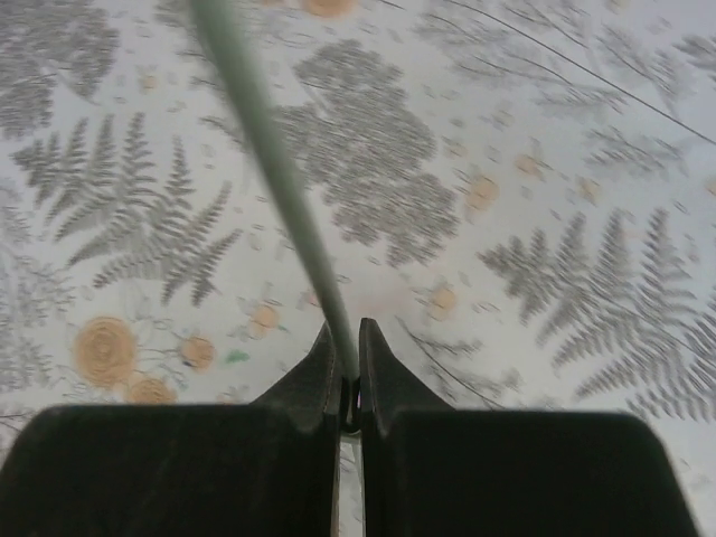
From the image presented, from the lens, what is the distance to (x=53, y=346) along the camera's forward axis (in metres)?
0.254

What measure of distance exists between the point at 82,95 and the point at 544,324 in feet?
0.970

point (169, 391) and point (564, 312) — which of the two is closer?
point (564, 312)

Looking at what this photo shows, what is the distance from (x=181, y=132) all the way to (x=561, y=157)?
0.681 ft

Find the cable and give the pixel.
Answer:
(279, 169)

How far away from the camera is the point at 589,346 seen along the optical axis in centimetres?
21.0

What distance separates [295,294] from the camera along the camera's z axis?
234mm

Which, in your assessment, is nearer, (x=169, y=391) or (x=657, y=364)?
(x=657, y=364)

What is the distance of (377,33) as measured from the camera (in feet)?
0.783

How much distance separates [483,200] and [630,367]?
0.106 meters

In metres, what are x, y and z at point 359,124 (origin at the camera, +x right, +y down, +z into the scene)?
(0.001, -0.080, 0.236)

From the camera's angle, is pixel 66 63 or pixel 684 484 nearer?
pixel 684 484

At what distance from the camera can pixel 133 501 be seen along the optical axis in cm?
3.0

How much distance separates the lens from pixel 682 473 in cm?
20.0

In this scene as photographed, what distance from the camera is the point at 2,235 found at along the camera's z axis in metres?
0.265

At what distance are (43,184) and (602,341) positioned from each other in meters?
0.325

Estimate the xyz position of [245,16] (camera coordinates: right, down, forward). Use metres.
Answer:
(-0.065, -0.149, 0.252)

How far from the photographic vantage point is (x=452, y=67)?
0.231 metres
